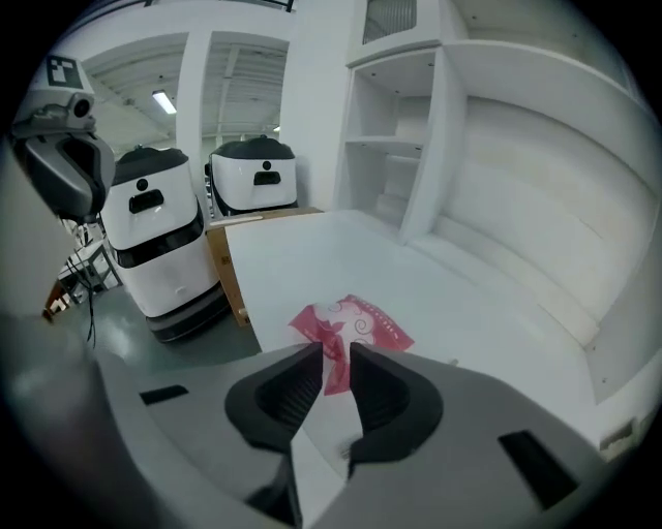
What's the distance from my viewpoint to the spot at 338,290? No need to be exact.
About 23 centimetres

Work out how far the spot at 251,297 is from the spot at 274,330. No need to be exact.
About 6 centimetres

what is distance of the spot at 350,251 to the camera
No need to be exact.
About 33 centimetres

